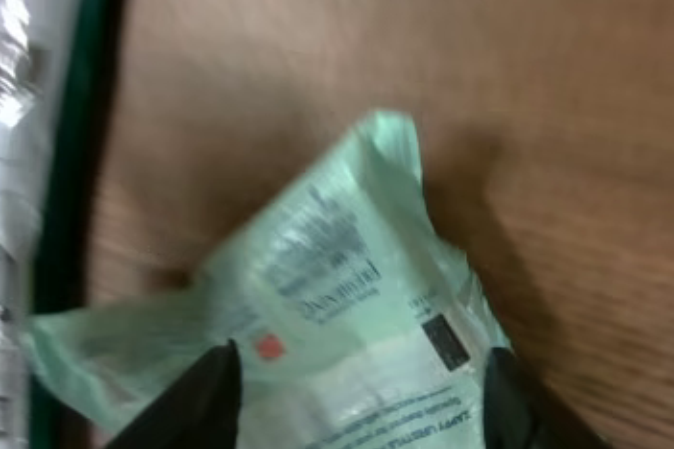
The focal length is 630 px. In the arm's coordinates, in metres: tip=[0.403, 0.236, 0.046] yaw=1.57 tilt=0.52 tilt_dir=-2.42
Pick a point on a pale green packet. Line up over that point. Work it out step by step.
Pale green packet: pixel (338, 292)
Spot straight below the gripper: (413, 320)
Error right in the image ≈ -0.016 m
Error up in the image ≈ 0.004 m
Image right, in the arm's axes = (cos(yaw), sin(yaw)) = (cos(1.57), sin(1.57)) = (0.001, 1.000)
Image up, in the arm's axes = (-sin(yaw), cos(yaw)) = (-1.000, 0.001)
Move = error right × image right + error up × image up = -0.016 × (0.001, 1.000) + 0.004 × (-1.000, 0.001) = (-0.004, -0.016) m
Goal = tip + move = (0.403, 0.236) + (-0.004, -0.016) = (0.399, 0.220) m
Length of the move = √((-0.004)² + (-0.016)²) = 0.016 m
Lined up to begin with (within 0.02 m)? 0.016 < 0.02, so yes
